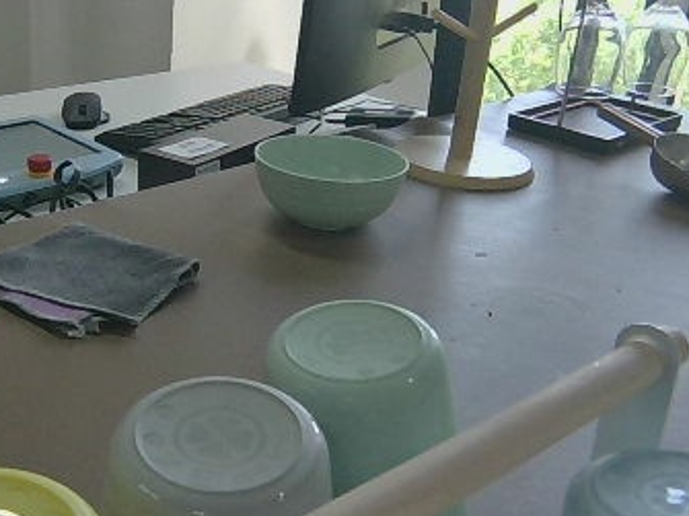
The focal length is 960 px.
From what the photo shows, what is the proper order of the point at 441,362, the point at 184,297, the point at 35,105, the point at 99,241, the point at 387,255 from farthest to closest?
the point at 35,105 > the point at 387,255 > the point at 99,241 > the point at 184,297 > the point at 441,362

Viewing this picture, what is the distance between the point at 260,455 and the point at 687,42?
1.222 meters

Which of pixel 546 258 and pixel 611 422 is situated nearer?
pixel 611 422

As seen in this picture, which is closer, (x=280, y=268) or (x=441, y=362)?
(x=441, y=362)

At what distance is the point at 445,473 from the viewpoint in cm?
22.6

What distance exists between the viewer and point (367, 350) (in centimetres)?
30.0

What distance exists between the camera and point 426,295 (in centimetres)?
72.1

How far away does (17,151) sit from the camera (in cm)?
116.1

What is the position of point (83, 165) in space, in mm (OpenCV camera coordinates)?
(-315, -112, 1130)

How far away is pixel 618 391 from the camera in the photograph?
0.907ft

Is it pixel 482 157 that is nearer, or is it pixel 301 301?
pixel 301 301

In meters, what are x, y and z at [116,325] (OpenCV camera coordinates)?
(-0.151, 0.045, 0.622)

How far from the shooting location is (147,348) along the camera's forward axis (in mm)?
599

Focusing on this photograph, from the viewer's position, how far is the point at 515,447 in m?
0.243

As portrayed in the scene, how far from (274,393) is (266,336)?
0.371m

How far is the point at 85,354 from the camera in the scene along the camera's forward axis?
585mm

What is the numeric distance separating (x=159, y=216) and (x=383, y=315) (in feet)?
1.708

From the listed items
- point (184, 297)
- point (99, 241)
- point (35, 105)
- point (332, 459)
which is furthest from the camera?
point (35, 105)

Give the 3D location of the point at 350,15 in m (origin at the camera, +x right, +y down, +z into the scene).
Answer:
(0.007, -0.277, 1.091)

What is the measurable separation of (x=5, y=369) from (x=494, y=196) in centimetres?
53.8

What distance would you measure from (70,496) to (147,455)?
26 millimetres

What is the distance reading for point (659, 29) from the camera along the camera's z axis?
4.227 ft

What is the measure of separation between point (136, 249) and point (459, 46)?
2.122 feet
